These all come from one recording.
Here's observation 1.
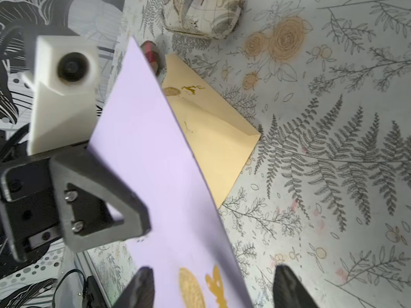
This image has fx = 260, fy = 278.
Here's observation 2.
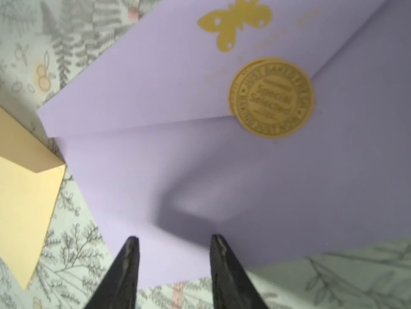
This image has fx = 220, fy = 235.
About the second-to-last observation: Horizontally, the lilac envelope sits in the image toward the left.
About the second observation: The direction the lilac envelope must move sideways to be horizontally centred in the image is left.
